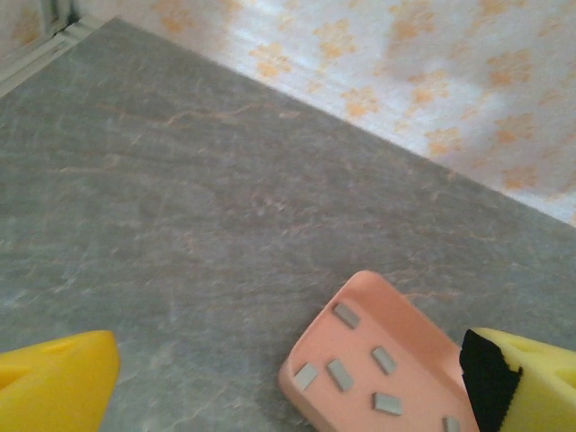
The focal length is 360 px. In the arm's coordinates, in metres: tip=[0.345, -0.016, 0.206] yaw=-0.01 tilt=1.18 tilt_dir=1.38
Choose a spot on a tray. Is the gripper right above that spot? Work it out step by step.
Tray: at (416, 353)
Spot straight below the gripper: below the picture
Error right in the picture ≈ 0.204 m
Error up in the picture ≈ 0.079 m
Picture right, in the arm's axes = (cos(yaw), sin(yaw)) = (cos(-0.01), sin(-0.01)) = (1.000, -0.010)
Picture up, in the arm's axes = (-sin(yaw), cos(yaw)) = (0.010, 1.000)
Move = error right × picture right + error up × picture up = 0.204 × (1.000, -0.010) + 0.079 × (0.010, 1.000) = (0.205, 0.077) m
New position = tip + move = (0.345, -0.016) + (0.205, 0.077) = (0.550, 0.061) m
Length of the move = √(0.205² + 0.077²) = 0.219 m
Lined up (within 0.02 m)? 0.219 ≥ 0.02, so no
